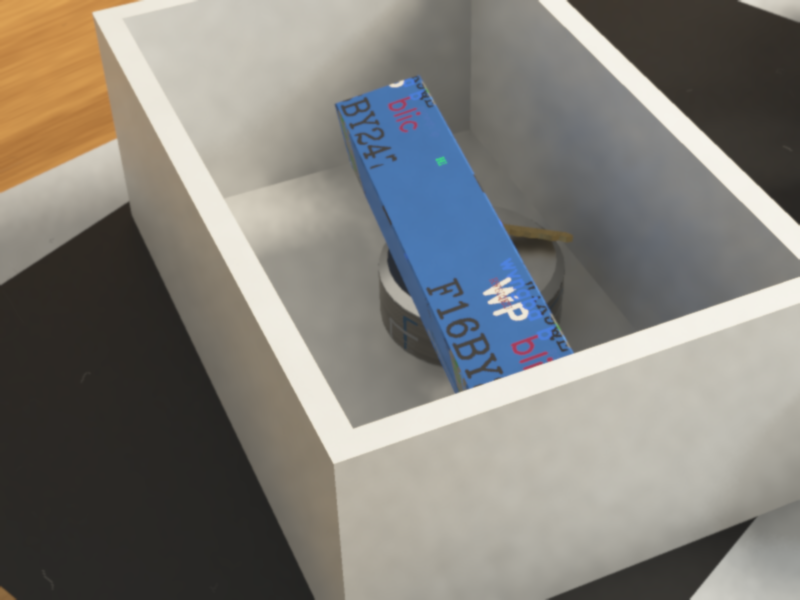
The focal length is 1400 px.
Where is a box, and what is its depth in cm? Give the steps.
Pixel: (446, 238)
Edge pixels: (393, 256), (493, 210)
Apparent span = √((493 − 393)² + (256 − 210)²) = 110 px
Actual span ≈ 4.9 cm
Distance = focal length × actual span ÷ apparent span = 1400 × 4.9 ÷ 110 = 62.4 cm
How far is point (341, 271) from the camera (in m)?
0.683
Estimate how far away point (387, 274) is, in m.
0.629
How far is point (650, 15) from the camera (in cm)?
85.6
